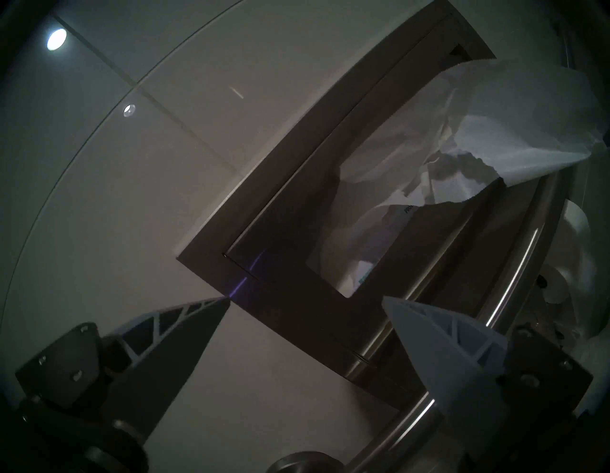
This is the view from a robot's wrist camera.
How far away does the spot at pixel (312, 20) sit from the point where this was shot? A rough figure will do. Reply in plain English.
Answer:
The spot at pixel (312, 20) appears at a camera distance of 19 cm.
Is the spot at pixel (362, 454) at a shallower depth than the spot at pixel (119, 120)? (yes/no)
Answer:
No
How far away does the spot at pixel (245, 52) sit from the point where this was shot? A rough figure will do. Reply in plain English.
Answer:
Relative to the camera, the spot at pixel (245, 52) sits at a depth of 18 cm.
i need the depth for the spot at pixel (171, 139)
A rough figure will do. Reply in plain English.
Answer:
The scene depth at the spot at pixel (171, 139) is 17 cm.
